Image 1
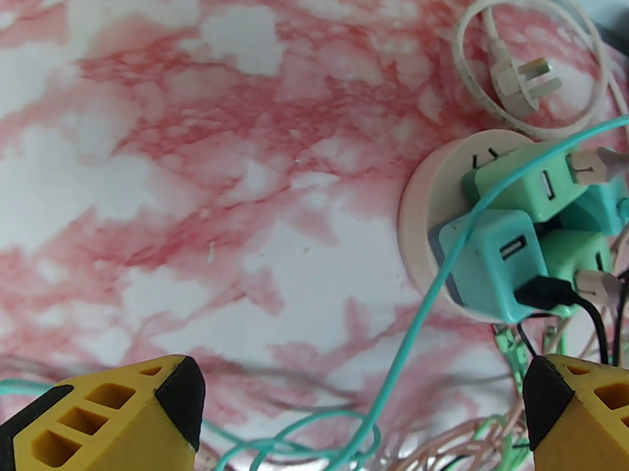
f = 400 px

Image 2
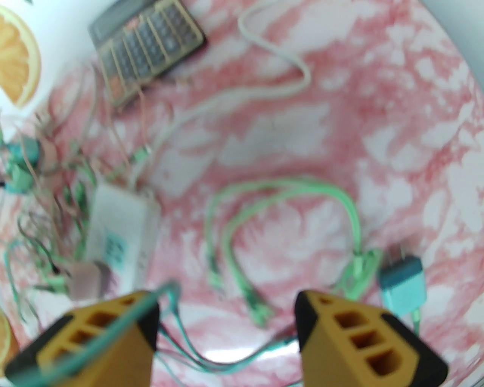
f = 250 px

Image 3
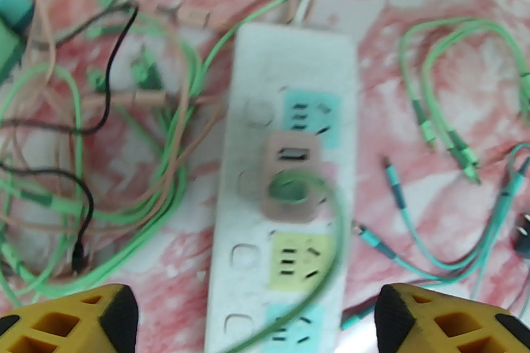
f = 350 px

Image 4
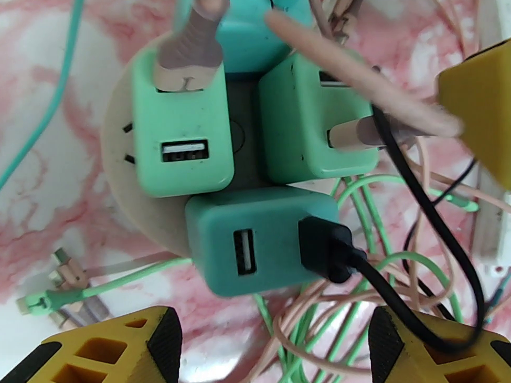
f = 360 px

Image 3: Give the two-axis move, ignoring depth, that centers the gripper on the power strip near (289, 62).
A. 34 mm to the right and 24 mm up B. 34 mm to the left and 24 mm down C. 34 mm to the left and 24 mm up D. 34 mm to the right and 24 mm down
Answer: A
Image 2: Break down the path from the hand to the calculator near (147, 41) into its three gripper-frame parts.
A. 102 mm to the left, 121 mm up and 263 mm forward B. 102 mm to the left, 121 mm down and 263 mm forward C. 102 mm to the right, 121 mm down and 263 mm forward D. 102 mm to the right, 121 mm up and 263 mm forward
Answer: A
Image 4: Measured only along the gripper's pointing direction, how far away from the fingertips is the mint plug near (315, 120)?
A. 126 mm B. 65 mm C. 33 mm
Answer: C
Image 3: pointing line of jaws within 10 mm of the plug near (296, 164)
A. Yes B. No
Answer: B
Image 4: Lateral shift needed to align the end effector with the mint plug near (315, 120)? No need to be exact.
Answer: 19 mm to the right
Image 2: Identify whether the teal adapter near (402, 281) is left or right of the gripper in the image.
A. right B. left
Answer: A
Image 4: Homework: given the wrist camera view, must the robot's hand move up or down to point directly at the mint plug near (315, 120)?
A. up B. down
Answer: A
